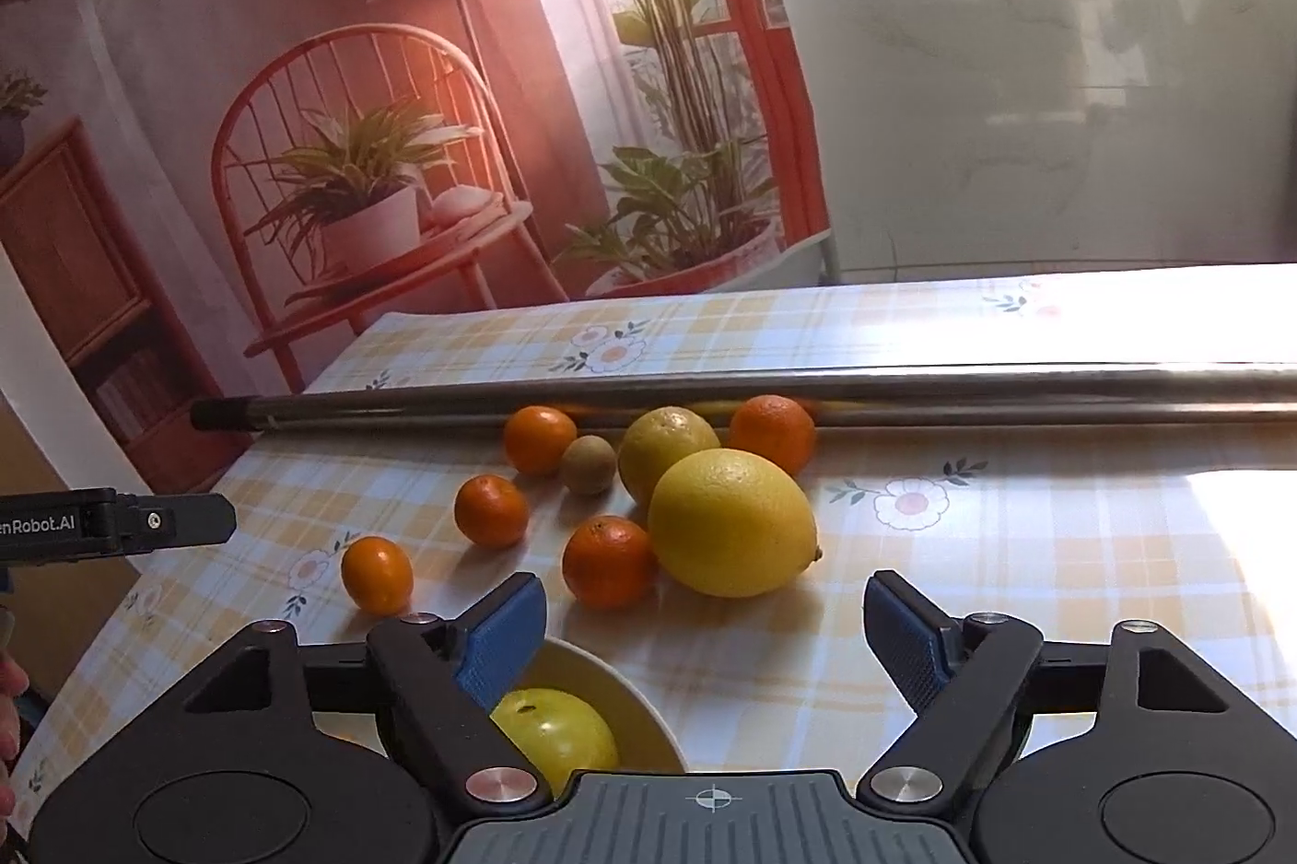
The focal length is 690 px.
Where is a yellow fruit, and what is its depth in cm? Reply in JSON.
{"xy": [662, 437], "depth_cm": 28.6}
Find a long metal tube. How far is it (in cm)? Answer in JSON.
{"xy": [979, 395], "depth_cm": 28.4}
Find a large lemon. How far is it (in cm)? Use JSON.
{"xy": [734, 528], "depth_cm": 23.5}
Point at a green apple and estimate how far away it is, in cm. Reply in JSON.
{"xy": [560, 731], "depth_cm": 18.2}
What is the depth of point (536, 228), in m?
0.96
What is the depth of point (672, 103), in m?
0.96
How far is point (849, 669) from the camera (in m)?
0.22
